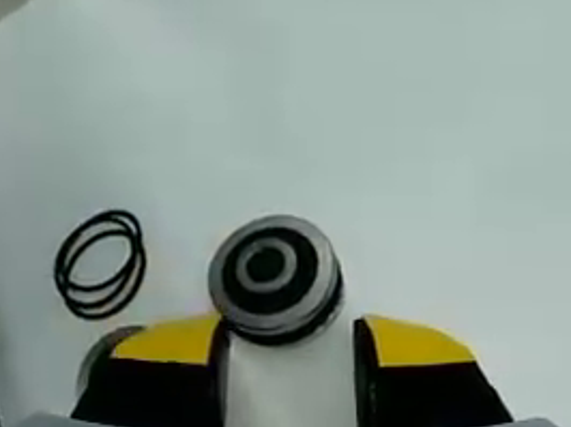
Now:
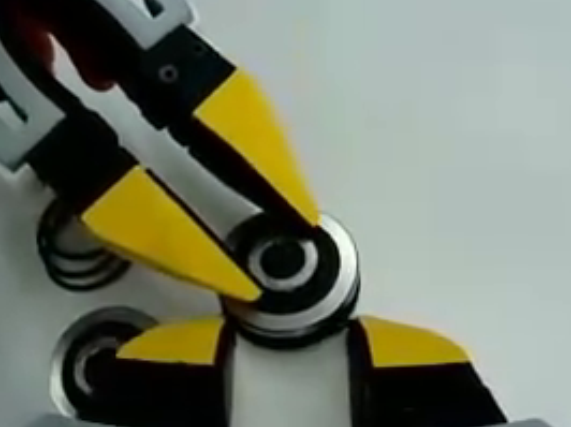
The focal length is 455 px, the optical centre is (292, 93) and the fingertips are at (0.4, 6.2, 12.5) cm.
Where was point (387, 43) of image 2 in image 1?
[359, 48]
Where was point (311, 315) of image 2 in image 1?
[296, 312]
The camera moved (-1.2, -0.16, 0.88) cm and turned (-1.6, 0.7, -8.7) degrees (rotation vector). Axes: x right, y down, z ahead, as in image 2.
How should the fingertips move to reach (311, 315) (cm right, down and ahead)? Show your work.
Same point in image 1: (296, 312)
Lens distortion: too large to triangulate
Depth ~ 11.0 cm
Right of the camera ~ 0.5 cm
Down from the camera ~ 5.9 cm
Offset = (right, down, depth) - fingertips = (0.5, 5.9, 11.0) - (0.4, 6.2, 12.5) = (0.1, -0.3, -1.5) cm
Between the fingers? yes
